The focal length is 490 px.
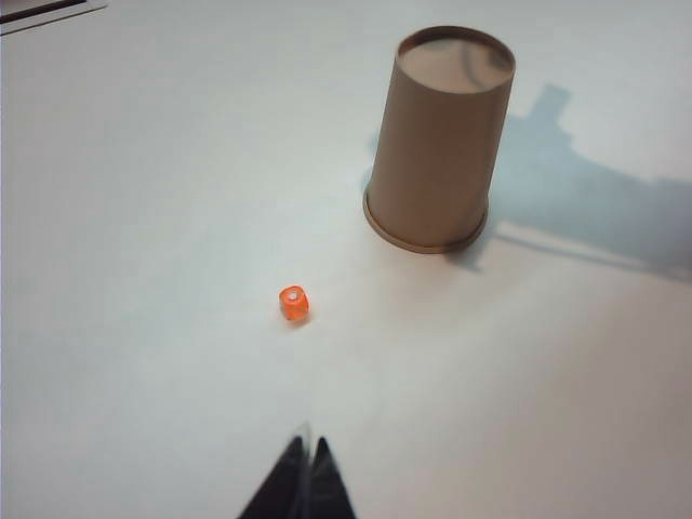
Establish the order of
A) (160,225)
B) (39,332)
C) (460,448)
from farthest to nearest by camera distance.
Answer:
1. (160,225)
2. (39,332)
3. (460,448)

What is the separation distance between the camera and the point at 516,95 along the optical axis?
0.357m

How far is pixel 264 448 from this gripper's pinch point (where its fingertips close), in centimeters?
12.0

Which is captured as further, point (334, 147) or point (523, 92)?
point (523, 92)

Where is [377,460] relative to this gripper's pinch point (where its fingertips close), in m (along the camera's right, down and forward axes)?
(0.019, 0.044, 0.108)

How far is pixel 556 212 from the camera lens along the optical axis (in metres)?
0.289

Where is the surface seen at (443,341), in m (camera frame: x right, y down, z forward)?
(0.043, 0.039, 0.237)

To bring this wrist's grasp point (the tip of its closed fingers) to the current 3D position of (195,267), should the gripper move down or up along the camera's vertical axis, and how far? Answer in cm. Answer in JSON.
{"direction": "up", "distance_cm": 3.4}

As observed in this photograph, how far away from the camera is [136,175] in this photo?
0.297 m

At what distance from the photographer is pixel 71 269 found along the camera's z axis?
255mm

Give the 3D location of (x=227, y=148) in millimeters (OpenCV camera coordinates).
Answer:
(-81, -72, 313)

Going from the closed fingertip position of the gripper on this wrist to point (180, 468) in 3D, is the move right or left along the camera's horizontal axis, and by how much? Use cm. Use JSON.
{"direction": "left", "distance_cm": 6.1}

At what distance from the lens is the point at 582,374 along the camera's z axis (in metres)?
0.229

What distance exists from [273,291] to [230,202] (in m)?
0.068

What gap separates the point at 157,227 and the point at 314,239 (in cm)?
8.7

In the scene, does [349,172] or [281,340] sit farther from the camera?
[349,172]

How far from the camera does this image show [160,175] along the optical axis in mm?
297

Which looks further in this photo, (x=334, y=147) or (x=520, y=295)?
(x=334, y=147)

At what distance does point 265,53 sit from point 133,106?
10.8 centimetres

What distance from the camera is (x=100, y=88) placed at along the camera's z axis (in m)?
0.347

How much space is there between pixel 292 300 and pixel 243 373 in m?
0.040

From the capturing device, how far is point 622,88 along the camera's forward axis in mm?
367

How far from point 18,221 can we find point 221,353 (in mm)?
146

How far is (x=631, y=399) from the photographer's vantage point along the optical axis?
222 millimetres

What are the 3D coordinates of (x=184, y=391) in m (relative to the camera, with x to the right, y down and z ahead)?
(-0.075, 0.058, 0.218)

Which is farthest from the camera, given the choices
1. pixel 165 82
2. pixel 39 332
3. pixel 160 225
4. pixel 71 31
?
pixel 71 31

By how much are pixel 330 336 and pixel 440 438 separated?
68 mm
